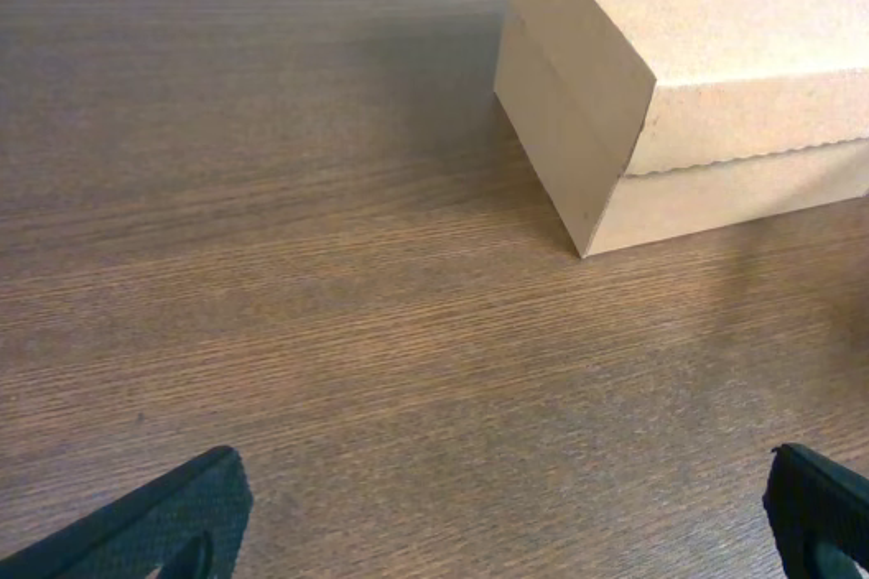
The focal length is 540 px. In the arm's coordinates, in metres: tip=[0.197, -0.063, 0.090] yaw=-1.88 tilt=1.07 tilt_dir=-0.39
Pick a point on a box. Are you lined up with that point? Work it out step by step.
Box: pixel (716, 107)
Going straight down, the gripper lands at: (465, 558)
Gap right in the image ≈ 0.076 m
Gap up in the image ≈ 0.137 m
Image right, in the arm's axes = (cos(yaw), sin(yaw)) = (cos(-1.88), sin(-1.88)) = (-0.304, -0.953)
Image up, in the arm's axes = (-sin(yaw), cos(yaw)) = (0.953, -0.304)
Move = gap right × image right + gap up × image up = 0.076 × (-0.304, -0.953) + 0.137 × (0.953, -0.304) = (0.107, -0.114) m
Goal = tip + move = (0.197, -0.063) + (0.107, -0.114) = (0.304, -0.177) m
Distance to move = √(0.107² + (-0.114)²) = 0.156 m
Lined up (within 0.02 m)? 0.156 ≥ 0.02, so no
